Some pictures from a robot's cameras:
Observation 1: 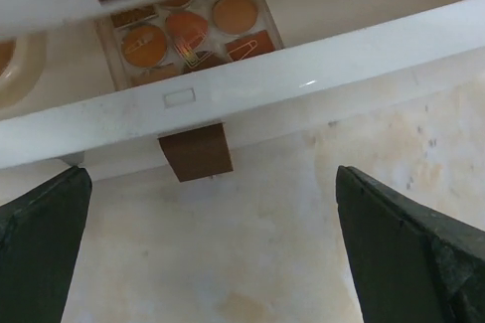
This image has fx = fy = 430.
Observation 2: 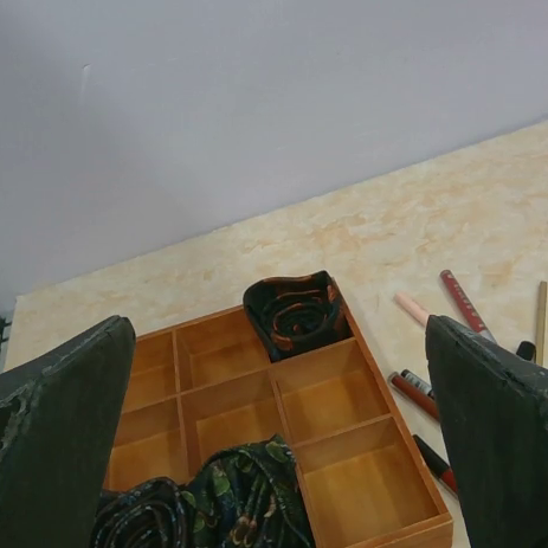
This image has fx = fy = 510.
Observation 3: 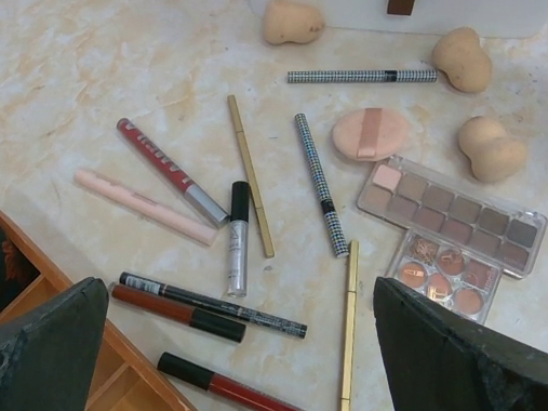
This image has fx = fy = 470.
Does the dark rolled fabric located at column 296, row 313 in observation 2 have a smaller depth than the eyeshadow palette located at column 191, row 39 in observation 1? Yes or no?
No.
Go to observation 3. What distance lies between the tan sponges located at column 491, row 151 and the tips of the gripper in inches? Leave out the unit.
11.1
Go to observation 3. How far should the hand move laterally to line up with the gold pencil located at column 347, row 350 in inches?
right: 2.9
